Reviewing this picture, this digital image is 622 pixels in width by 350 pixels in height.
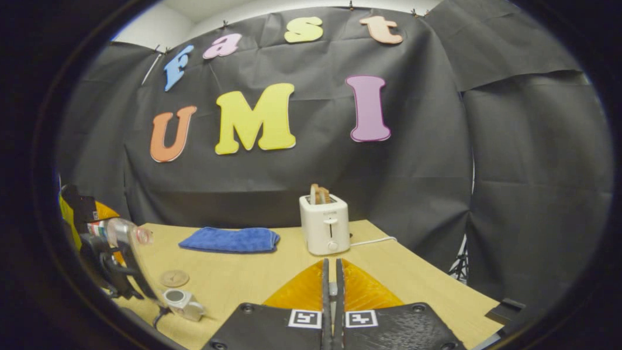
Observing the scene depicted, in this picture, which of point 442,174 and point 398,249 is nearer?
point 398,249

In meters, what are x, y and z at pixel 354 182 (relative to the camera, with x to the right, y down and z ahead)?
(0.169, 0.030, 0.735)

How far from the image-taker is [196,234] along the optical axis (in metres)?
0.648

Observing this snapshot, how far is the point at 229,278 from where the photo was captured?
1.261 feet

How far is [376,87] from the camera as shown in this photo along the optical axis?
2.151 ft

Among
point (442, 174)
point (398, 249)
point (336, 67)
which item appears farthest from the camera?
point (336, 67)

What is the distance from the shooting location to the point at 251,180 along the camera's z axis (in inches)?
29.43

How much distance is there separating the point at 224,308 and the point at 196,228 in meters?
0.640

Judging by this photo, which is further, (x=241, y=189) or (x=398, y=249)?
(x=241, y=189)

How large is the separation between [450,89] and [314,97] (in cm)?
55.9

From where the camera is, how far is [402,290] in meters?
0.282

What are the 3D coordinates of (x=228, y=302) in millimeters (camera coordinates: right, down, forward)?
(-179, 286, 283)

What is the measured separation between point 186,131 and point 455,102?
1.161 meters

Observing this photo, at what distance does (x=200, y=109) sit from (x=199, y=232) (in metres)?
0.621

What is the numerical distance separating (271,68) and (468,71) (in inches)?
32.11

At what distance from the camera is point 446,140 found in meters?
0.595

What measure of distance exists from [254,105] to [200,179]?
0.425 metres

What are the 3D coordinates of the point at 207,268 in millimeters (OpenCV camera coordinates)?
(-299, 284, 418)

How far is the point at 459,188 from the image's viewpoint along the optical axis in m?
0.596

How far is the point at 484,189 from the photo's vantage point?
0.492 m

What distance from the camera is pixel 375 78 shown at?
2.144ft

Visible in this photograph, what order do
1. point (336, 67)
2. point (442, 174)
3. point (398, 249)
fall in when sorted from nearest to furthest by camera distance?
point (398, 249)
point (442, 174)
point (336, 67)
